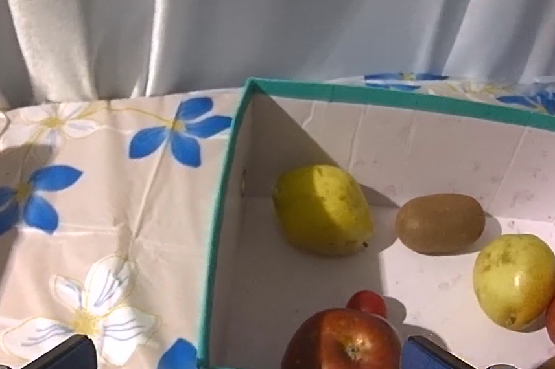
Query: Can you confirm whether the yellow pear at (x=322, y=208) is wider than 1 inch? Write 1 for yes and 0 for no.
Result: 1
Query: In the image, going from the yellow pear to the red apple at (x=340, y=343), is the direction up or down?
Result: down
